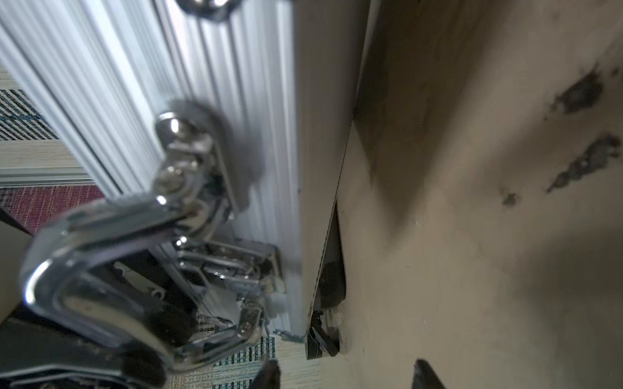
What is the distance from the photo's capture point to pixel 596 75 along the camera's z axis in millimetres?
71

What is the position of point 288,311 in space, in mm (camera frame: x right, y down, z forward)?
(-10, 51, 151)

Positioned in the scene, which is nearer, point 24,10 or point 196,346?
point 24,10

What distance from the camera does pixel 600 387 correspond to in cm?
7.5

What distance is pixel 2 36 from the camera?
0.239ft

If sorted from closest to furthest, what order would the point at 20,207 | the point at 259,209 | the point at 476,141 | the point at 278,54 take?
the point at 278,54 → the point at 259,209 → the point at 476,141 → the point at 20,207

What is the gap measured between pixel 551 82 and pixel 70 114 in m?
0.13

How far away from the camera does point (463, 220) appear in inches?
5.21

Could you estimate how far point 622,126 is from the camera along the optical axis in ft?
0.22

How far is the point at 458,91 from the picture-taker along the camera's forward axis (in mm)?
129

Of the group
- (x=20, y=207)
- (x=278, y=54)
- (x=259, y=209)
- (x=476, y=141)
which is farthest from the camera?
(x=20, y=207)

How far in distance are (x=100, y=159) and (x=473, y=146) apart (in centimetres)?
12.8

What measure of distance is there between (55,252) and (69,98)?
34 millimetres

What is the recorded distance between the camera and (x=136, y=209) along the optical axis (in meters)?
0.08

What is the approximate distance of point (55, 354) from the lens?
130mm

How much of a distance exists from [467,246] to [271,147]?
9.9 centimetres

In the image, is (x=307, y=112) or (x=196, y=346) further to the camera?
(x=196, y=346)

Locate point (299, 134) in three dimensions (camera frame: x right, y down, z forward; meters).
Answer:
(-0.002, -0.013, 0.074)

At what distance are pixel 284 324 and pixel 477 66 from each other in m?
0.14

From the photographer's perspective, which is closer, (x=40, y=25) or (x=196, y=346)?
(x=40, y=25)

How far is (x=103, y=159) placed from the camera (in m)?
0.10

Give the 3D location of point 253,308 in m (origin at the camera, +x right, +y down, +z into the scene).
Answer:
(-0.024, 0.046, 0.141)
